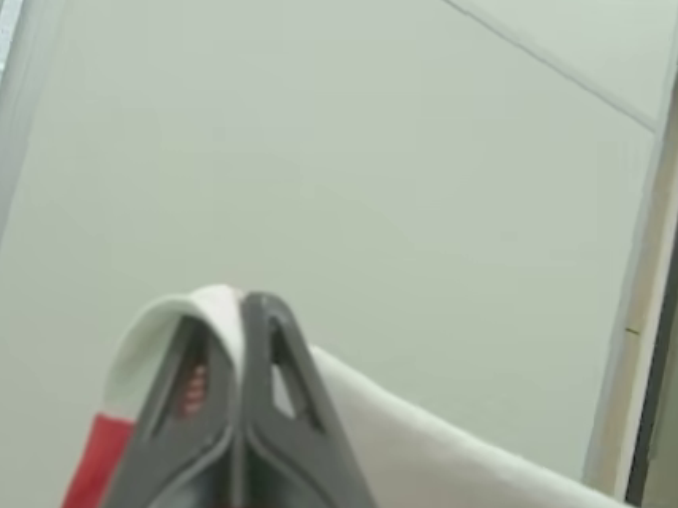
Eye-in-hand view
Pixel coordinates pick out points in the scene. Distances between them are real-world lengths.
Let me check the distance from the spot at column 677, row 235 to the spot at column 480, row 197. 358.7 centimetres
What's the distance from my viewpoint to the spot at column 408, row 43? 98.1 centimetres
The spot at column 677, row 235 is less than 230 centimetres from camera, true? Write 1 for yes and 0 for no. 0
